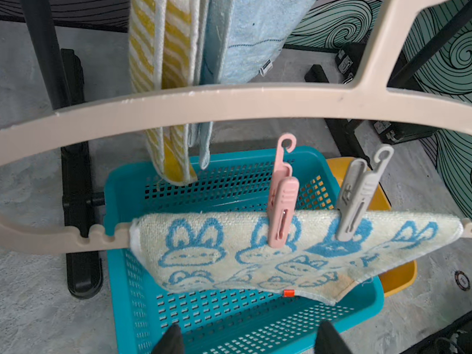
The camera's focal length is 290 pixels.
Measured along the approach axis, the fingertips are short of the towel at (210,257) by 9.8 cm.
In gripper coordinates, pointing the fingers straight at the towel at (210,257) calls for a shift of 2.9 cm left and 6.1 cm down.
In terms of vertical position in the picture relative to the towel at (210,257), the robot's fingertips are further down.
